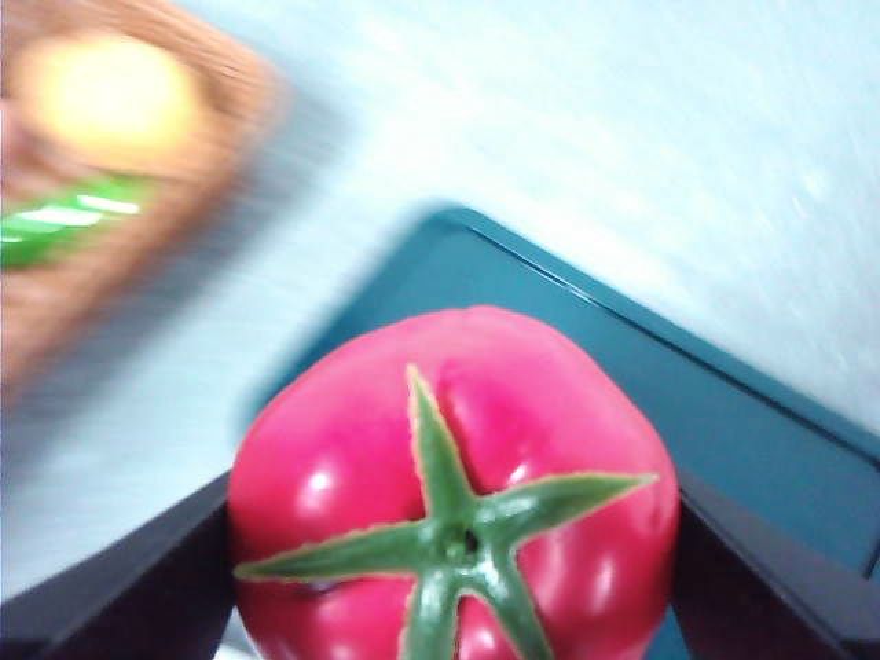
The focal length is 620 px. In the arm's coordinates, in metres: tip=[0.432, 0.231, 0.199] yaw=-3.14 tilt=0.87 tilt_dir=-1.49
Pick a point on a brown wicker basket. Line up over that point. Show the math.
Brown wicker basket: pixel (50, 301)
Spot straight below the gripper: (456, 476)
Error right in the picture ≈ -0.174 m
Error up in the picture ≈ 0.097 m
Picture right, in the arm's axes = (cos(yaw), sin(yaw)) = (cos(-3.14), sin(-3.14)) = (-1.000, -0.002)
Picture up, in the arm's axes = (-sin(yaw), cos(yaw)) = (0.002, -1.000)
Move = error right × picture right + error up × picture up = -0.174 × (-1.000, -0.002) + 0.097 × (0.002, -1.000) = (0.174, -0.097) m
New position = tip + move = (0.432, 0.231) + (0.174, -0.097) = (0.606, 0.134) m
Length of the move = √(0.174² + (-0.097)²) = 0.199 m
Lined up already (within 0.02 m)? 0.199 ≥ 0.02, so no
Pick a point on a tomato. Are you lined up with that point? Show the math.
Tomato: pixel (472, 508)
Spot straight below the gripper: (456, 476)
Error right in the picture ≈ 0.005 m
Error up in the picture ≈ -0.014 m
Picture right, in the arm's axes = (cos(yaw), sin(yaw)) = (cos(-3.14), sin(-3.14)) = (-1.000, -0.002)
Picture up, in the arm's axes = (-sin(yaw), cos(yaw)) = (0.002, -1.000)
Move = error right × picture right + error up × picture up = 0.005 × (-1.000, -0.002) + (-0.014) × (0.002, -1.000) = (-0.005, 0.014) m
New position = tip + move = (0.432, 0.231) + (-0.005, 0.014) = (0.427, 0.245) m
Length of the move = √((-0.005)² + 0.014²) = 0.015 m
Lined up (within 0.02 m)? 0.015 < 0.02, so yes
